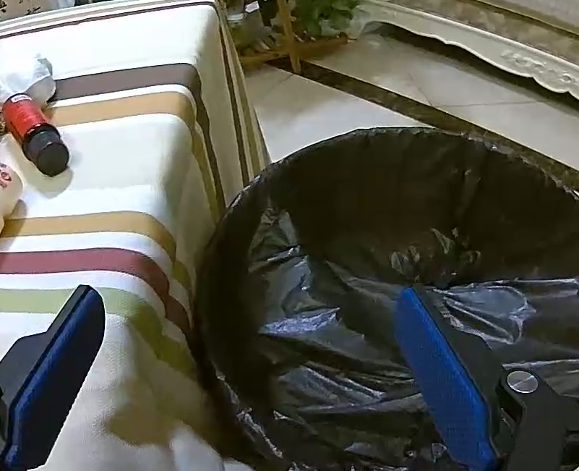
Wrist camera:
The distance between the lens and the surface at (194,430) is 18.4 cm.
The camera sees the surface at (534,132) at a depth of 121.3 cm.
Along the camera's viewing axis, the surface at (562,4) is 101.8 cm out.
